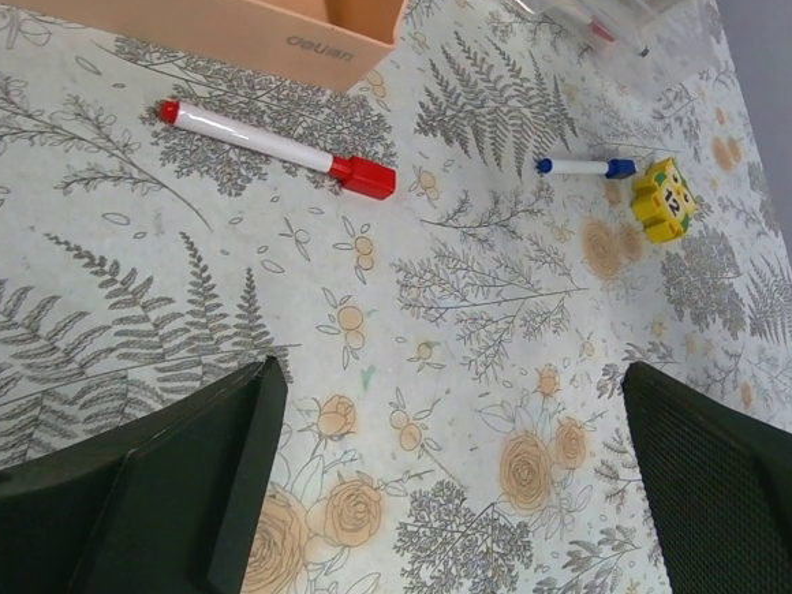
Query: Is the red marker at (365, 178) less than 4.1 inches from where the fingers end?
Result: no
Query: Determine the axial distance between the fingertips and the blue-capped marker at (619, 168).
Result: 11 inches
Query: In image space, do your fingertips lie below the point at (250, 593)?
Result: no
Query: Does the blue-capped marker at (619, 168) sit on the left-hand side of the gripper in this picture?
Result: no
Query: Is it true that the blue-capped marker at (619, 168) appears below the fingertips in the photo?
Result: no
